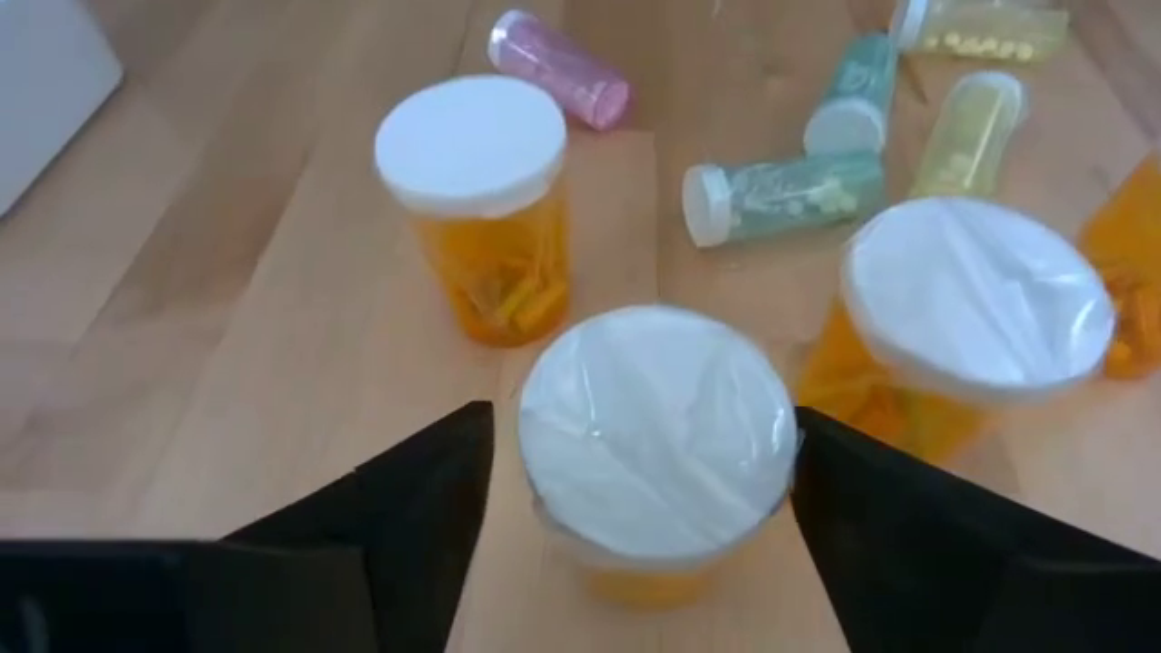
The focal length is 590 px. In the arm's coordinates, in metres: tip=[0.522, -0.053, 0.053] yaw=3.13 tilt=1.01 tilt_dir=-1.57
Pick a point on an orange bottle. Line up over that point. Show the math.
Orange bottle: pixel (657, 450)
Spot straight below the gripper: (640, 434)
Gap right in the picture ≈ 0.001 m
Gap up in the picture ≈ -0.009 m
Picture right, in the arm's axes = (cos(yaw), sin(yaw)) = (cos(3.13), sin(3.13)) = (-1.000, 0.012)
Picture up, in the arm's axes = (-sin(yaw), cos(yaw)) = (-0.012, -1.000)
Move = gap right × picture right + gap up × picture up = 0.001 × (-1.000, 0.012) + (-0.009) × (-0.012, -1.000) = (-0.001, 0.009) m
New position = tip + move = (0.522, -0.053) + (-0.001, 0.009) = (0.521, -0.044) m
Distance to move = √((-0.001)² + 0.009²) = 0.009 m
Lined up before moving (within 0.02 m)? 0.009 < 0.02, so yes
